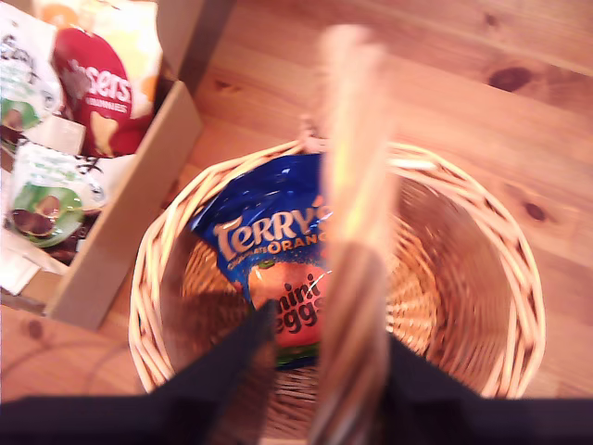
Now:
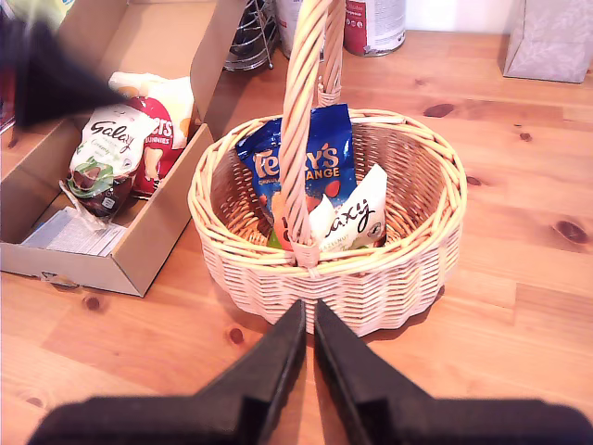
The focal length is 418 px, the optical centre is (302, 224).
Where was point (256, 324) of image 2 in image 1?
hidden
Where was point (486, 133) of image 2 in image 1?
[567, 132]
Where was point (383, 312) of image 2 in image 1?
out of view
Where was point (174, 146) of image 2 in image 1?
[134, 114]
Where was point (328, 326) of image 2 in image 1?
on the gripper
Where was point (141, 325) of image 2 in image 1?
[96, 372]
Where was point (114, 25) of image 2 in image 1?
out of view
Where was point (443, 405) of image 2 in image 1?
on the gripper
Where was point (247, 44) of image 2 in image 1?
out of view
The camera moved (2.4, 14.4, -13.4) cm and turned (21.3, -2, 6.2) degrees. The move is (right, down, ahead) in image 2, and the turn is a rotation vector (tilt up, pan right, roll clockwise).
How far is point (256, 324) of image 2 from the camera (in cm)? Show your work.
Same point in image 1: hidden, so can't triangulate
Depth ≈ 38.2 cm
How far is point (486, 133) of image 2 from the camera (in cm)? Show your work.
Same point in image 1: (567, 132)
Lens distortion: small
Without the rotation = (567, 132) rotated by (-21.3, 2, -6.2) degrees = (578, 260)
Shift in y = 260 − 133 = 127 px
Pixels from centre = 260 − 224 = 36 px
Depth = (focal length × move down − pixels from centre × move ahead) ÷ shift = (418 × 14.4 − 36 × (-13.4)) ÷ 127 = (6019.2 − (-482.4)) ÷ 127 = 6501.6 ÷ 127 = 51.2 cm
